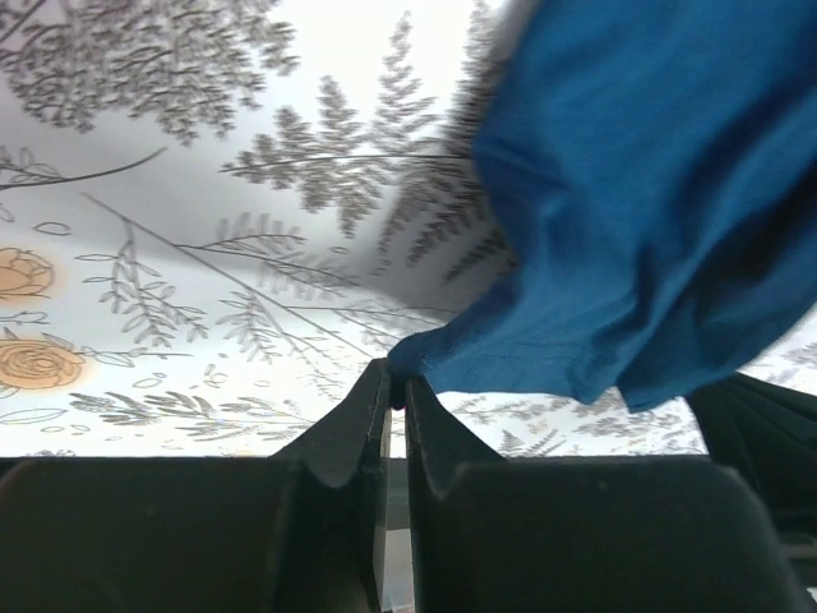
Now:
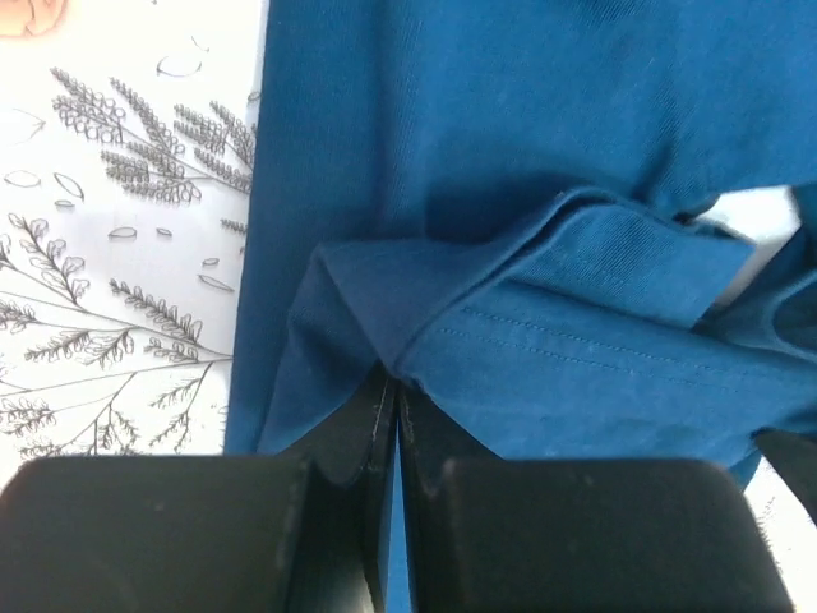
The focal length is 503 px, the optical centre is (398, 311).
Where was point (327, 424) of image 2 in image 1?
on the gripper
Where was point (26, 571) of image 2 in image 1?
on the gripper
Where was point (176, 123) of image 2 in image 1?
out of view
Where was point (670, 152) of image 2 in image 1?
out of view
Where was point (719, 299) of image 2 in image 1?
out of view
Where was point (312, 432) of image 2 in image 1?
on the gripper
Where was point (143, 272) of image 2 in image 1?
out of view
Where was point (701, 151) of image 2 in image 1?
out of view
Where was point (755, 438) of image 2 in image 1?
out of view
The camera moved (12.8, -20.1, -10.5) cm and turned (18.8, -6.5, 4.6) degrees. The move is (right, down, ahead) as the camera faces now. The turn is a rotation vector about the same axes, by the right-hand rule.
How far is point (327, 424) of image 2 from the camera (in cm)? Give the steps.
Same point in image 1: it moves with the camera, so can't triangulate
Depth ≈ 9.4 cm
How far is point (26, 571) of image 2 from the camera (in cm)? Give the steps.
Same point in image 1: it moves with the camera, so can't triangulate
Depth ≈ 2.9 cm
